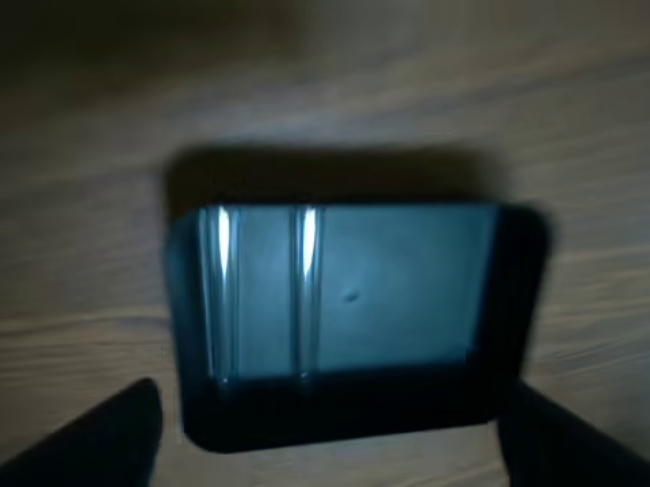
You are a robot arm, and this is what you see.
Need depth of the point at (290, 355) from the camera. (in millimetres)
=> Roughly 256 mm from the viewpoint.
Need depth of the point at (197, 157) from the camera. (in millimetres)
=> Roughly 214 mm from the viewpoint.
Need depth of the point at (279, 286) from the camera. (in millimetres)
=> Roughly 241 mm from the viewpoint.
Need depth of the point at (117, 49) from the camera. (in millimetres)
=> Roughly 193 mm from the viewpoint.
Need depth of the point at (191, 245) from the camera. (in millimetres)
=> Roughly 218 mm from the viewpoint.
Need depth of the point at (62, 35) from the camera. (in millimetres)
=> Roughly 187 mm from the viewpoint.
